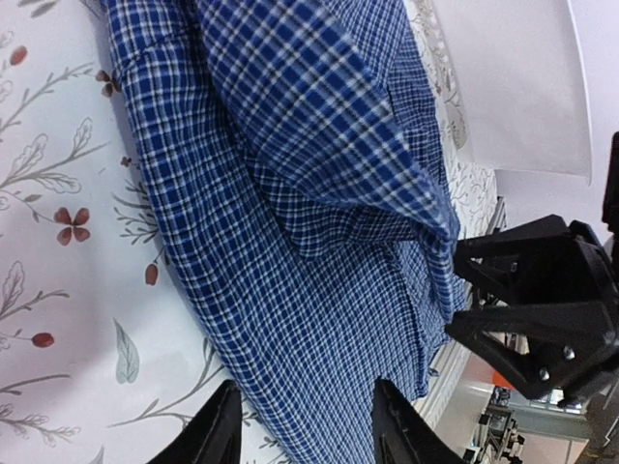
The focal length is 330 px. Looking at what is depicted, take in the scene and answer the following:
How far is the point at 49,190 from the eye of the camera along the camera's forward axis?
0.09 meters

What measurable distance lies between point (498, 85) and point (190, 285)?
0.35 metres

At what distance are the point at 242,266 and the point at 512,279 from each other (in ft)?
0.53

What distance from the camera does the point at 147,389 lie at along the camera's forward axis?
0.369 ft

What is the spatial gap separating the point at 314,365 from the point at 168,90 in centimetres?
15.2

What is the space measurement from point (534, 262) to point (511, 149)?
22.5 cm

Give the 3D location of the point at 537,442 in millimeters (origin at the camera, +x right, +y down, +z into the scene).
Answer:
(2481, 2308, 2418)

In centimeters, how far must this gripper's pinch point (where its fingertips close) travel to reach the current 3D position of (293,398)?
6.7

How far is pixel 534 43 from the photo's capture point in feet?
0.78

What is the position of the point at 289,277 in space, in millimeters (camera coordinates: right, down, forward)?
(-8, 24, 157)

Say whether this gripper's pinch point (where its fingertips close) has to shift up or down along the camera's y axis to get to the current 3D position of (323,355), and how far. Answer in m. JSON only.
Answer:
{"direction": "down", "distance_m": 0.020}

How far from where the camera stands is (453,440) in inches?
18.92

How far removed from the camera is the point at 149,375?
0.11m

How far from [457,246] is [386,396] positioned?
0.11 meters

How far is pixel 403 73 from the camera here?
0.823ft

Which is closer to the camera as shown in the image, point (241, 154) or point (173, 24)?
point (173, 24)

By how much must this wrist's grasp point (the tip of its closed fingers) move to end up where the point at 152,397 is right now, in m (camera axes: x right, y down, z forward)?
(-0.064, 0.019, 0.020)

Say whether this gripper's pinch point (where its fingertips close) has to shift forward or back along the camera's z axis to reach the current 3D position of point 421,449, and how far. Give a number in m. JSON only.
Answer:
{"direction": "back", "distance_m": 0.037}

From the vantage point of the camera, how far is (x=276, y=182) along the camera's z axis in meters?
0.14

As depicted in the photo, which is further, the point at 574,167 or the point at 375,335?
the point at 574,167

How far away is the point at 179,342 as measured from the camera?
12.5 centimetres

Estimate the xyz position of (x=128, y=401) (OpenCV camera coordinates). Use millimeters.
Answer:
(-71, 69, 106)

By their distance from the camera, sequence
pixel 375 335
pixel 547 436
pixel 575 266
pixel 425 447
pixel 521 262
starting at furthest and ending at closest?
pixel 547 436 → pixel 375 335 → pixel 521 262 → pixel 575 266 → pixel 425 447

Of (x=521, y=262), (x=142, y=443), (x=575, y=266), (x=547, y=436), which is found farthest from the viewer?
(x=547, y=436)

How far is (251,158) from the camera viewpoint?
5.22 inches

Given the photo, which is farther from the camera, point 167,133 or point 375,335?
point 375,335

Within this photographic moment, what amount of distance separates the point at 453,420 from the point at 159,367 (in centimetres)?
52.2
